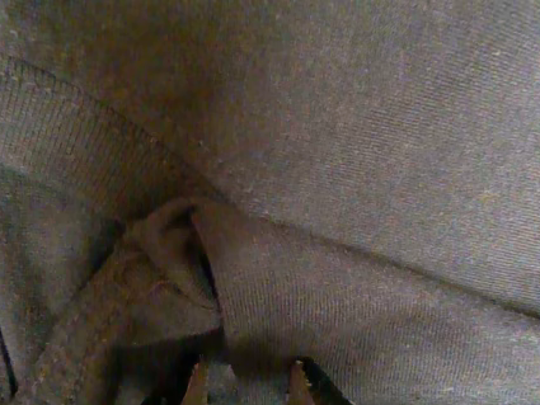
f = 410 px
Prompt: on the wrist cam picture how far up or down is the cloth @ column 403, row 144 from where the fingers aim
A: down: 5.1 cm
B: up: 5.1 cm
Response: B

Prompt: How far ahead, along the approach direction, is the cloth from the gripper fingers, in cm?
Response: 1.2 cm

Prompt: How far is the cloth displaced sideways from the gripper fingers?
A: right: 3.2 cm
B: left: 3.2 cm
Response: A

